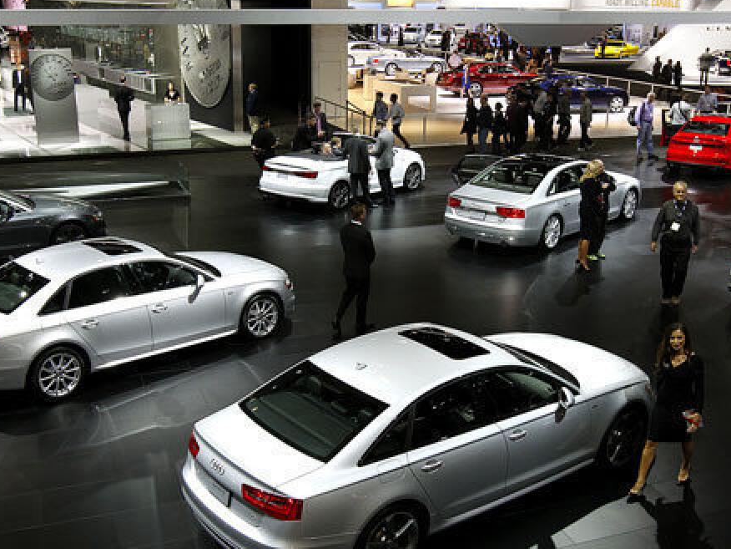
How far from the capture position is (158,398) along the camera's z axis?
29.5ft

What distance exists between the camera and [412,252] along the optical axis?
14.2 metres

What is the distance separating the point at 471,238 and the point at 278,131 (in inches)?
474

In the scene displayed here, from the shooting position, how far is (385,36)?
181ft

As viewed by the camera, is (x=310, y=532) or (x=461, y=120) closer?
(x=310, y=532)

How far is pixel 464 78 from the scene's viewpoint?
32581 millimetres

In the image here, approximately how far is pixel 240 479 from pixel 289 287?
4953 mm

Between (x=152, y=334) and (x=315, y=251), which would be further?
(x=315, y=251)

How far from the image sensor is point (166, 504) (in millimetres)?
7081

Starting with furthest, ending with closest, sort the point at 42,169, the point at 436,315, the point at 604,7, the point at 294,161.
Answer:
the point at 604,7, the point at 42,169, the point at 294,161, the point at 436,315

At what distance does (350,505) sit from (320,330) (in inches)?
206

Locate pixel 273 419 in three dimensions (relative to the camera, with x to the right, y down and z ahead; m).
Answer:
(-0.67, 1.04, 6.37)

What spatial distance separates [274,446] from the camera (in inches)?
237

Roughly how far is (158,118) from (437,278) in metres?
12.4

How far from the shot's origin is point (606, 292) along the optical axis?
12.5m

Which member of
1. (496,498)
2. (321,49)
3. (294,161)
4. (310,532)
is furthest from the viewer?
(321,49)

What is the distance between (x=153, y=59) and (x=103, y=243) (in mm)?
16046

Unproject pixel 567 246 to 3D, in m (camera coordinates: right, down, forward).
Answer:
(3.40, -0.48, 14.71)

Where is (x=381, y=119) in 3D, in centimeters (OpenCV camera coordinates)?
(41, -387, 2208)

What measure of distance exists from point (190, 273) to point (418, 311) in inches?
128

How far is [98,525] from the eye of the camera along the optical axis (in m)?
6.80

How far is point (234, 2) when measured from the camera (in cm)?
2377

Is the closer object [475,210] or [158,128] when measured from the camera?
[475,210]
